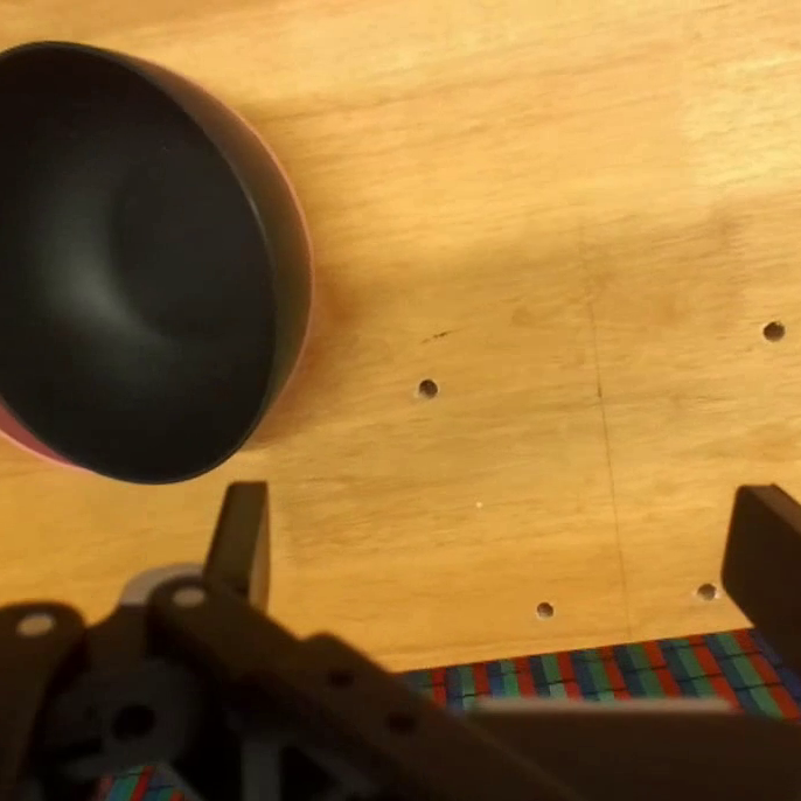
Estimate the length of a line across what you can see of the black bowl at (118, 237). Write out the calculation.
True size ≈ 16.3 cm
Opposite edges: (43, 452), (176, 76)
Apparent size = √((176 − 43)² + (452 − 76)²) = 399 px
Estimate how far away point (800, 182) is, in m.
0.372
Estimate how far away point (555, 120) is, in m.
0.375
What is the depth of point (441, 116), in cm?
37.9
